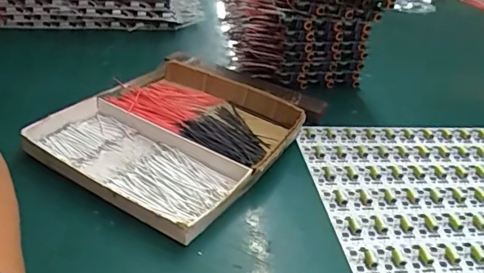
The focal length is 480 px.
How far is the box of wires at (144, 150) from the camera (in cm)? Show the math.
Opposite edges: (21, 134), (304, 116)
Physical size ≈ 27.1 cm
Size in pixels = √((304 - 21)² + (134 - 116)²) = 284 px
Depth = focal length · physical size / size in pixels = 480 · 27.1 / 284 = 45.8 cm
